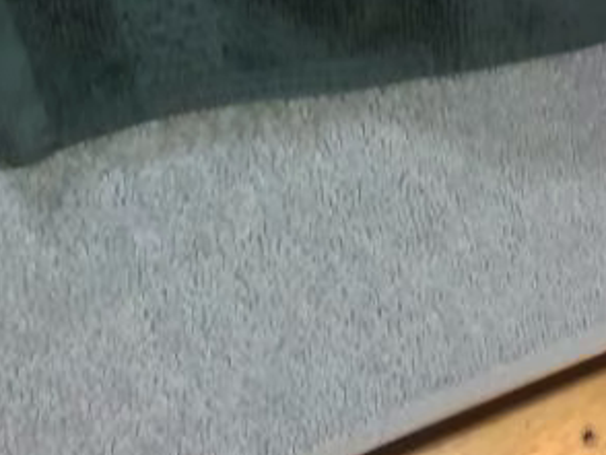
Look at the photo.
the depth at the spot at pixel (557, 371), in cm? 36.5 centimetres
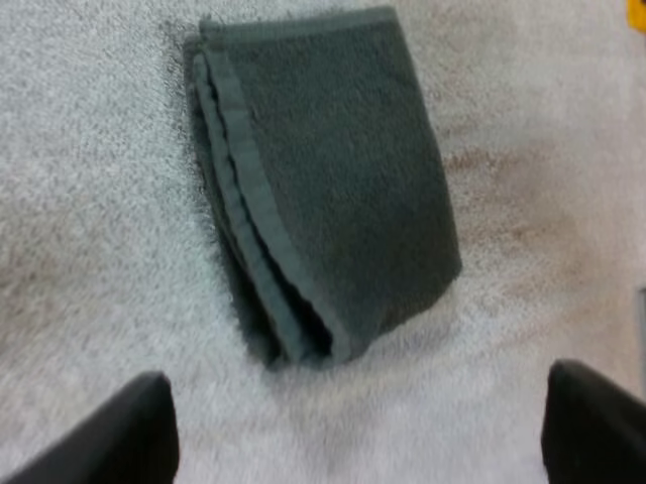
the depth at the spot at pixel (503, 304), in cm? 40.7 centimetres
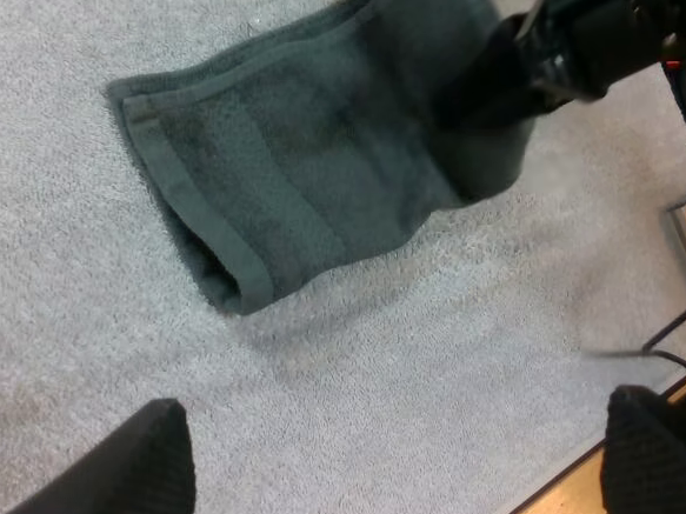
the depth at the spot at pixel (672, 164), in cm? 61.7 centimetres
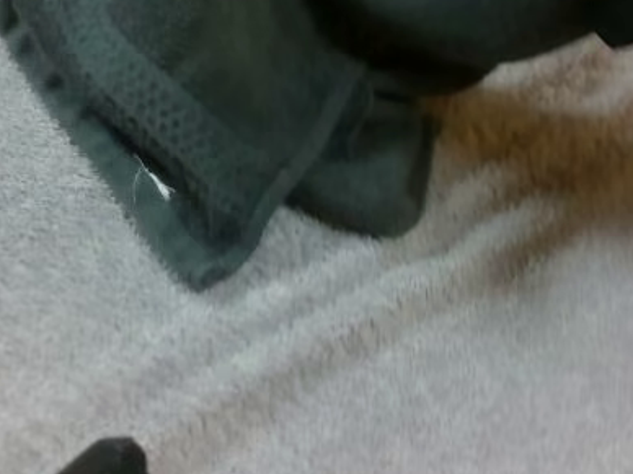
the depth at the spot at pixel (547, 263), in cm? 42.4 centimetres
